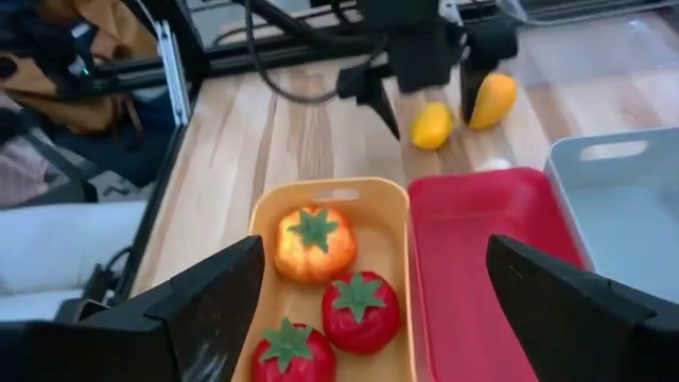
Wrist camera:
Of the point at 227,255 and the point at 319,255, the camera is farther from the point at 319,255.
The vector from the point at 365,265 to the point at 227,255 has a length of 10.8 inches.
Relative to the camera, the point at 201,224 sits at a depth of 16.4 inches.
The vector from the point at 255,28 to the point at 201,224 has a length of 15.7 inches.
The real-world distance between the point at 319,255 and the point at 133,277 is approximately 9.3 inches.
